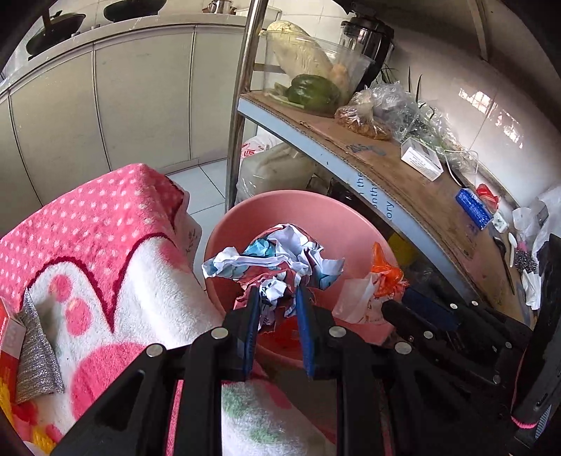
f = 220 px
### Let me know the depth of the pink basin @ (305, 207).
Approx. 0.303 metres

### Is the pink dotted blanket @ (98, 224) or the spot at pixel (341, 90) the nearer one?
The pink dotted blanket @ (98, 224)

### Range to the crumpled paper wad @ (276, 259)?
Approx. 0.137 metres

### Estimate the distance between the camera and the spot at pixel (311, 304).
Approx. 0.101 metres

